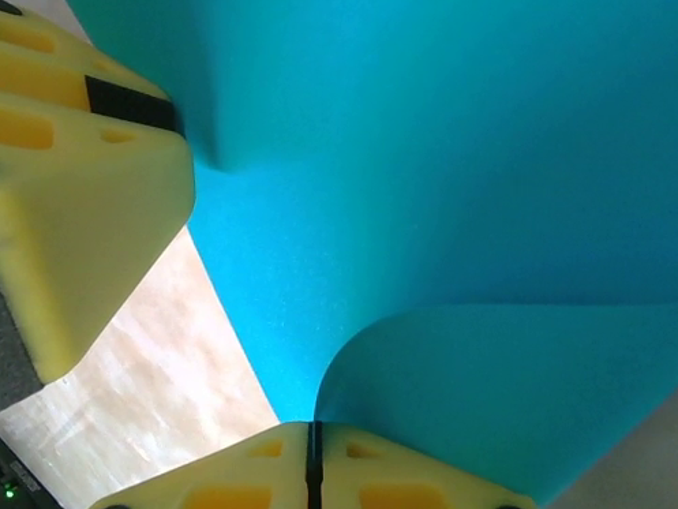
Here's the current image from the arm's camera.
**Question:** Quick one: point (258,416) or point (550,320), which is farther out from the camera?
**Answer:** Point (258,416).

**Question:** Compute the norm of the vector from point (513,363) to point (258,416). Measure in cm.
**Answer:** 7.6cm.

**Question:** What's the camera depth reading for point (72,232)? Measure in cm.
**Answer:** 6.7cm.

